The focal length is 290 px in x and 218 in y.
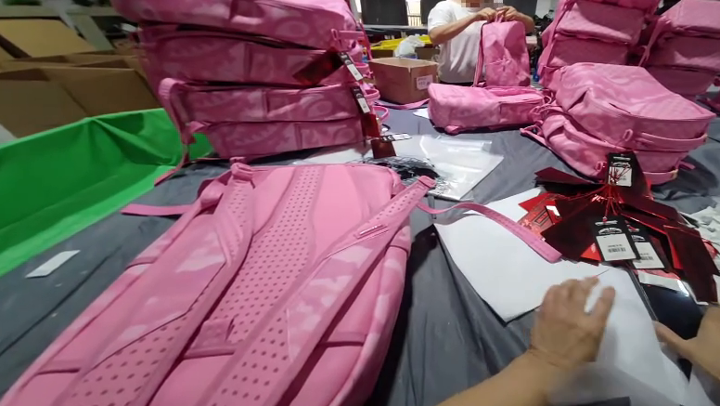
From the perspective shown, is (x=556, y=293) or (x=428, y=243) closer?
(x=556, y=293)

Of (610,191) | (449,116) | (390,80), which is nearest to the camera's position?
(610,191)

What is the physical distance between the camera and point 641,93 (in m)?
0.593

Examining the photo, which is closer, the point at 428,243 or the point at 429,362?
the point at 429,362

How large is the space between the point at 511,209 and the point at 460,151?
1.130ft

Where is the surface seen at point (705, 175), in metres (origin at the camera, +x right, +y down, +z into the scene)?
(0.937, -0.071, 0.550)

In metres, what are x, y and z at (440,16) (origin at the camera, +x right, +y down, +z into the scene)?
(0.335, -1.181, 1.181)

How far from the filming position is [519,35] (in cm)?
104.3

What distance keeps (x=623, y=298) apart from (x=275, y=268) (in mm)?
501

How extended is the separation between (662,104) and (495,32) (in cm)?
84.4

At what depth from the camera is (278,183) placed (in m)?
0.585

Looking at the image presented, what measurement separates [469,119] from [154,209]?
2.841 ft

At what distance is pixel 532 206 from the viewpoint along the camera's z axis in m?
0.573

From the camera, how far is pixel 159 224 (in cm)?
79.8

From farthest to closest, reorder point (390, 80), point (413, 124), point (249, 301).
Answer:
point (390, 80) > point (413, 124) > point (249, 301)

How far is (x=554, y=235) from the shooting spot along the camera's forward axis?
48.5 centimetres

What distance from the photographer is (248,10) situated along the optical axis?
0.706 meters

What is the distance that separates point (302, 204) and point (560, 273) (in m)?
0.452

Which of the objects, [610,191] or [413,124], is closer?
[610,191]

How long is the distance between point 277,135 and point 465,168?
0.564 metres

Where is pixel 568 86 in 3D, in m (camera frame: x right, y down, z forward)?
(0.609, -0.461, 0.680)

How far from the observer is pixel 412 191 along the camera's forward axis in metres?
0.489

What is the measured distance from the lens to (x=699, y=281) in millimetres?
361
